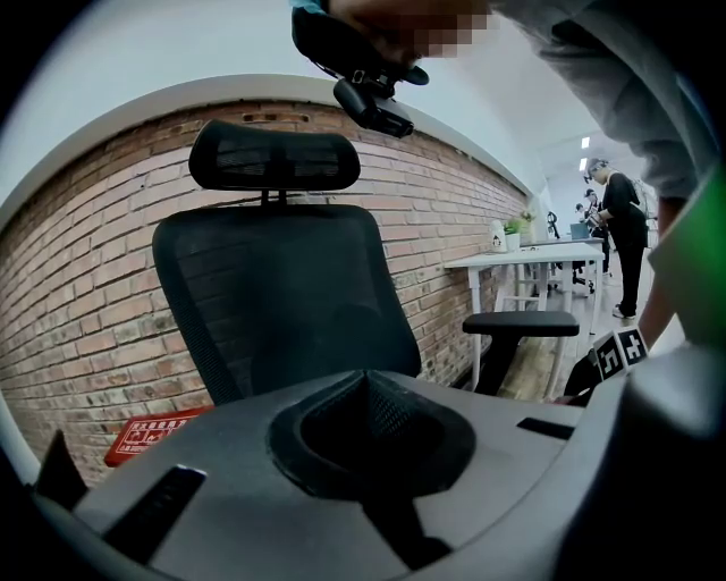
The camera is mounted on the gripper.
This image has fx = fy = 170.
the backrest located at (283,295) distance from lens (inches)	14.0
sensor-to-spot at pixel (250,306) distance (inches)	12.3
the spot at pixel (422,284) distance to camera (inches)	31.0
